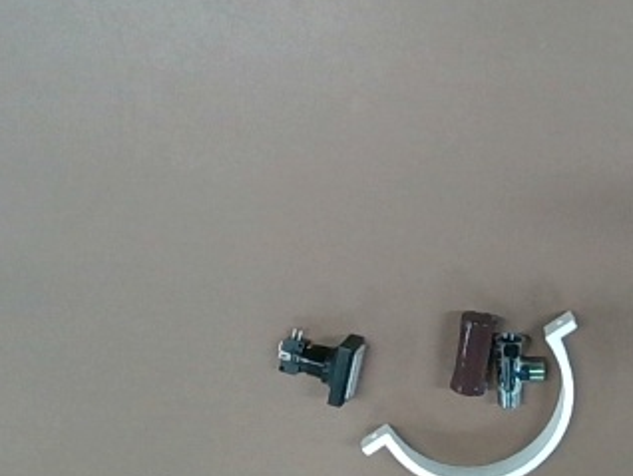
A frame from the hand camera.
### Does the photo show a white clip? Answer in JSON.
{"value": true}

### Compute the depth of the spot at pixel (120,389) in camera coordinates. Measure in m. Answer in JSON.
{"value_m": 0.661}

